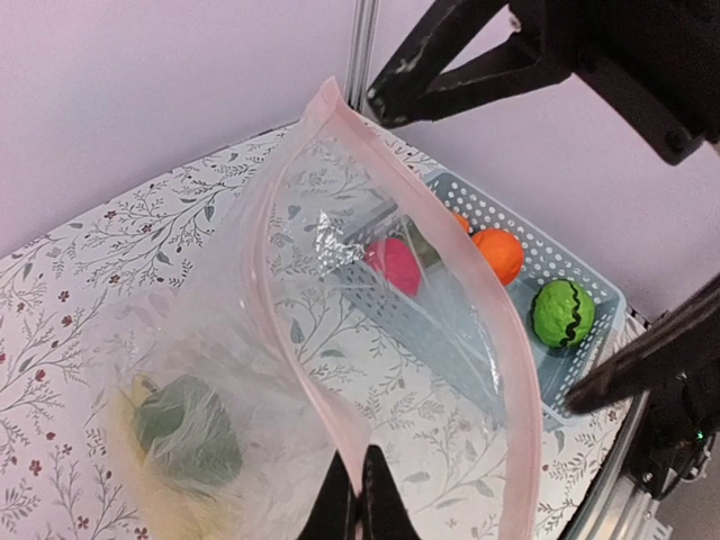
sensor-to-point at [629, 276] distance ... 20.1 inches
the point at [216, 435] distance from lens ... 12.3 inches
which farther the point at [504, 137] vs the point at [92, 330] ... the point at [504, 137]
